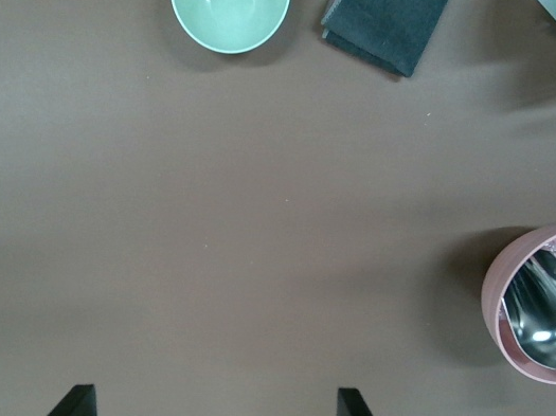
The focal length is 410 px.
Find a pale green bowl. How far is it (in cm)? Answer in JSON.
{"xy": [231, 23], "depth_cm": 45.1}
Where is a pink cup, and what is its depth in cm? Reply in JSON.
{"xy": [514, 256], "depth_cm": 48.0}
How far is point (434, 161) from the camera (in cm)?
50.3
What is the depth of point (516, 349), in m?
0.490
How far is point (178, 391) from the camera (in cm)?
58.7
